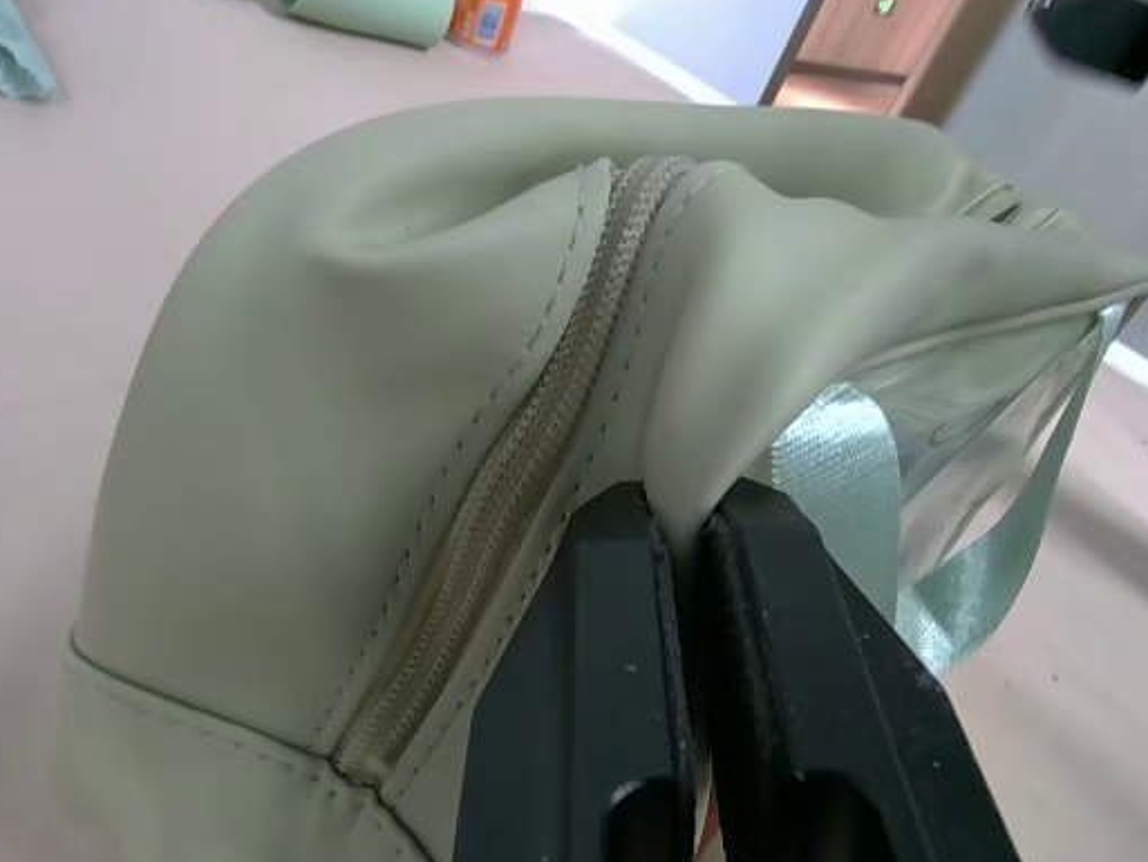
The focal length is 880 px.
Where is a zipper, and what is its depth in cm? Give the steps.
Location: (506, 493)
Opposite edges: (362, 782), (668, 157)
Apparent size = sqrt((668 - 362)^2 + (782 - 157)^2) = 696 px
Actual size ≈ 8.5 cm
Distance from the camera = focal length * actual size / apparent size = 880 * 8.5 / 696 = 10.7 cm
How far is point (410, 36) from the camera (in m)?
0.630
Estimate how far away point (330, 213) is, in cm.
10.4
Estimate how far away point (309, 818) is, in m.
0.112
